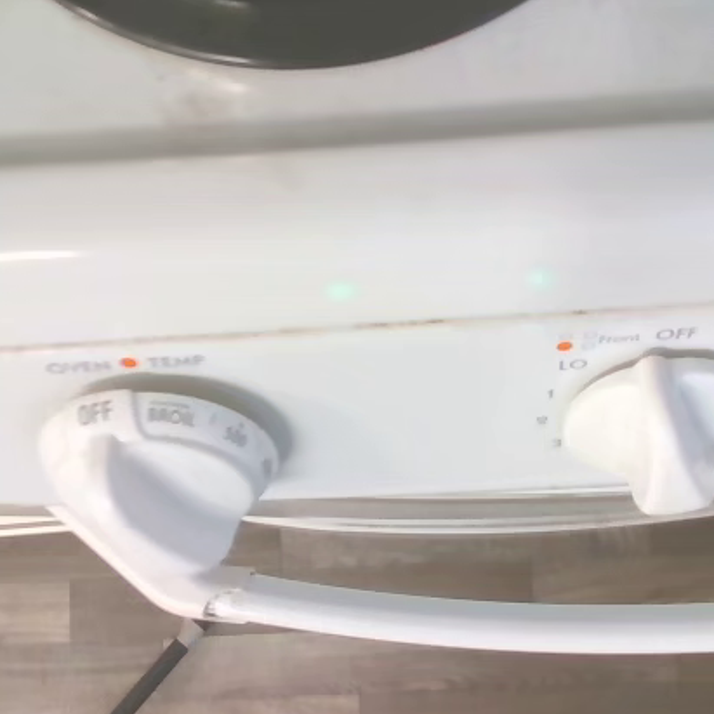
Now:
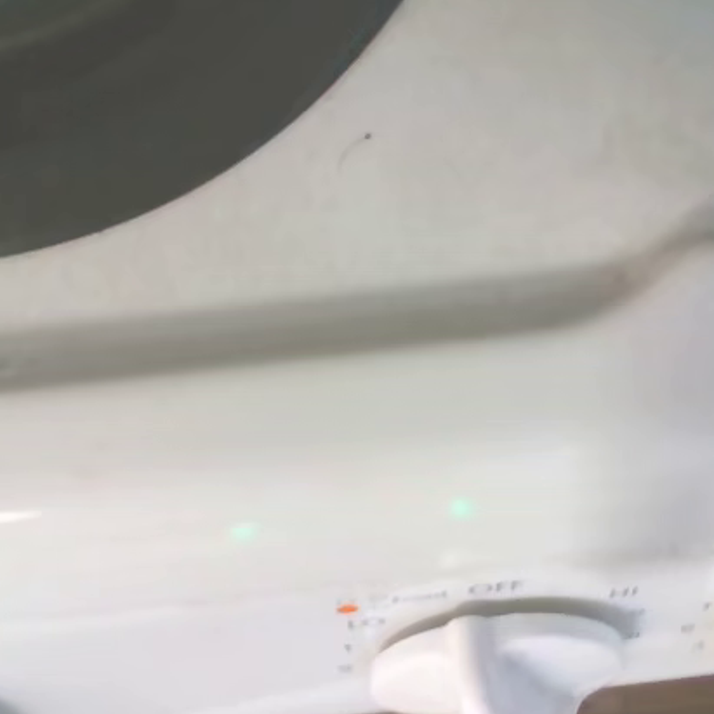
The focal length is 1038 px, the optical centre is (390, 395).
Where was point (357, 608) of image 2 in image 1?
[571, 346]
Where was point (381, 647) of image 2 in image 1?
[579, 390]
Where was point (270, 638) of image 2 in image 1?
[500, 373]
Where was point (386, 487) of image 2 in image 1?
[621, 224]
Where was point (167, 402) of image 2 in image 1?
[475, 156]
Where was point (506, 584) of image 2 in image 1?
[684, 331]
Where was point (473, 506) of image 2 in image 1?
[679, 245]
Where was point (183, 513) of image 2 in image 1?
[479, 236]
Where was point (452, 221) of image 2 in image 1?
[671, 49]
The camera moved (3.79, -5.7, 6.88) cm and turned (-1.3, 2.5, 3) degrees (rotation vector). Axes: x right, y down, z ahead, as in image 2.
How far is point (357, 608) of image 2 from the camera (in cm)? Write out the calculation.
In image 1: (571, 346)
Lens distortion: small
Corrected for the turn = (571, 346) rotated by (1.3, -2.5, -3) degrees = (521, 315)
Shift in y = 315 - 608 = -293 px
Pixels from centre = 315 - 395 = -80 px
Depth = (focal length * move down - pixels from centre * move ahead) / shift = (1038 * (-5.7) - (-80) * 6.88) / (-293) = (-5916.6 - (-550.4)) / (-293) = -5366.2 / (-293) = 18.3 cm
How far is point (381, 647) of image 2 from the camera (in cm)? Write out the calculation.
In image 1: (579, 390)
Lens distortion: small
Corrected for the turn = (579, 390) rotated by (1.3, -2.5, -3) degrees = (532, 358)
Shift in y = 358 - 647 = -289 px
Pixels from centre = 358 - 395 = -37 px
Depth = (focal length * move down - pixels from centre * move ahead) / shift = (1038 * (-5.7) - (-37) * 6.88) / (-289) = (-5916.6 - (-254.56)) / (-289) = -5662.04 / (-289) = 19.6 cm
